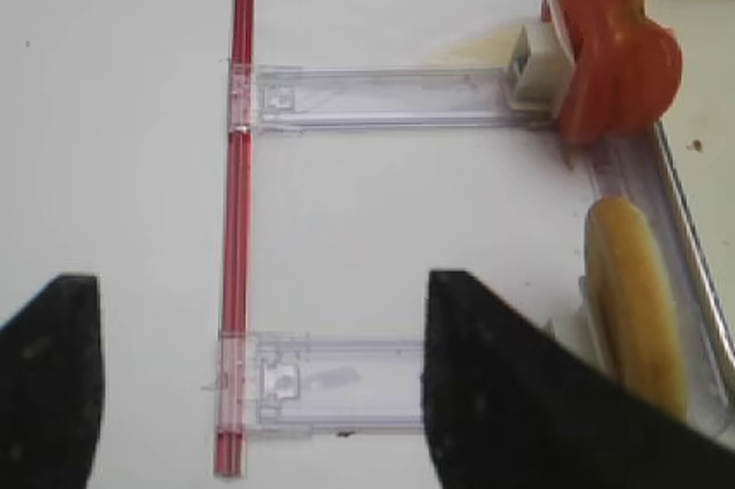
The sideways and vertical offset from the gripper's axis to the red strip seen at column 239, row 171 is 0.7 cm left and 8.9 cm down.
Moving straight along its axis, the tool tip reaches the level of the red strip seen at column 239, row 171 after 25.7 cm.
